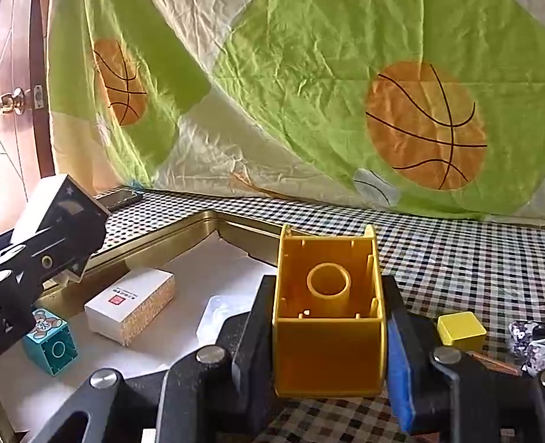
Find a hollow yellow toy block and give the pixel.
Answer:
(330, 317)

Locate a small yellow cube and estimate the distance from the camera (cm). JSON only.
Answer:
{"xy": [462, 329], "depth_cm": 21.8}

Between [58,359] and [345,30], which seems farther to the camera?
[345,30]

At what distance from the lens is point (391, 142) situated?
41.8 cm

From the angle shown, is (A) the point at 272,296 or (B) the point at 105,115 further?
(B) the point at 105,115

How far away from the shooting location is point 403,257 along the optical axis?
0.37m

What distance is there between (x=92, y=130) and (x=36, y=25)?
30.9 cm

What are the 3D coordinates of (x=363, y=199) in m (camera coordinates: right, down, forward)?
(0.126, -0.030, 0.494)

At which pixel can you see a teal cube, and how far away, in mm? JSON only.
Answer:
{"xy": [51, 343], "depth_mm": 210}

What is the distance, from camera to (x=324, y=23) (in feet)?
1.31

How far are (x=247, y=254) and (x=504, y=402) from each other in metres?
0.33

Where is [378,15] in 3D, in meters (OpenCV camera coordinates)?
(0.120, -0.246, 0.368)

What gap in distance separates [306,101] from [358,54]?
0.304ft

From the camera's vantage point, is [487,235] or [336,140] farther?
[336,140]

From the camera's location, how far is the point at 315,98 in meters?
0.44

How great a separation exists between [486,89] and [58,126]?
77.3 centimetres

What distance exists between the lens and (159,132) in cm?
58.2

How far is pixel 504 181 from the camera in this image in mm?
375

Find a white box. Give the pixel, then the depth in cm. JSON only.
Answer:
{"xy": [130, 305], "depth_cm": 26.0}

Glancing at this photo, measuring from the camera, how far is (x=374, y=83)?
40.3cm

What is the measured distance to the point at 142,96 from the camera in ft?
1.86
